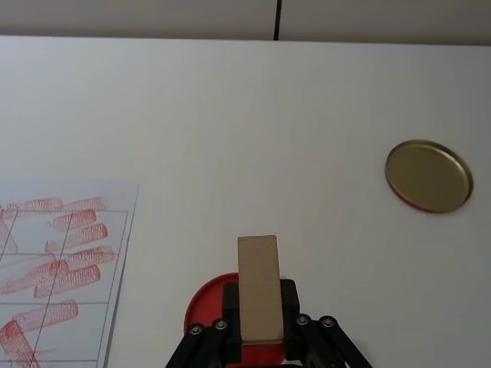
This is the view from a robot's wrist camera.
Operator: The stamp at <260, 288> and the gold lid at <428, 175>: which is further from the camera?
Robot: gold lid
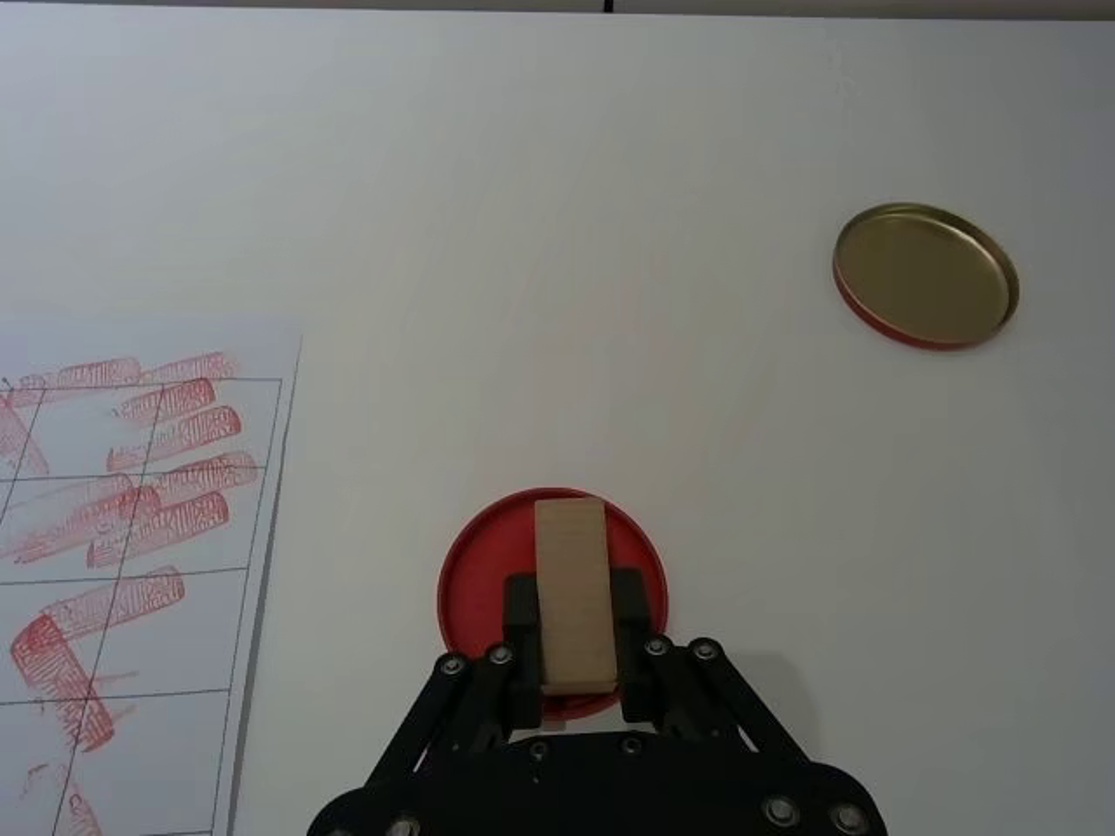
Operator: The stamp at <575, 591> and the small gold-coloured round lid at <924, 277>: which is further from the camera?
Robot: small gold-coloured round lid
